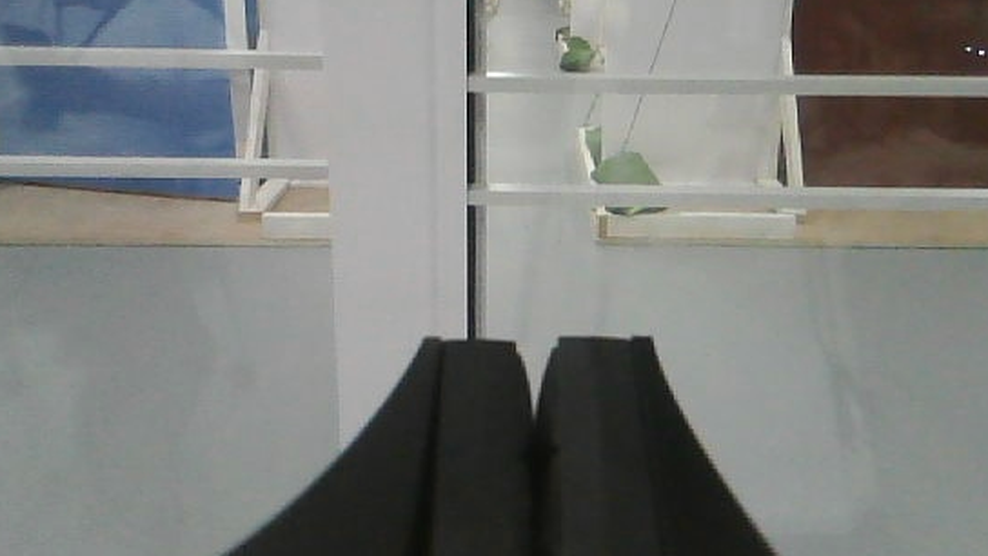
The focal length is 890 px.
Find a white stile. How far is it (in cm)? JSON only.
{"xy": [395, 84], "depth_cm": 48.0}
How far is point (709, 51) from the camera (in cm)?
49.3
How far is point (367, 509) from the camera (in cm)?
7.9
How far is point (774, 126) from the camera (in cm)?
50.6
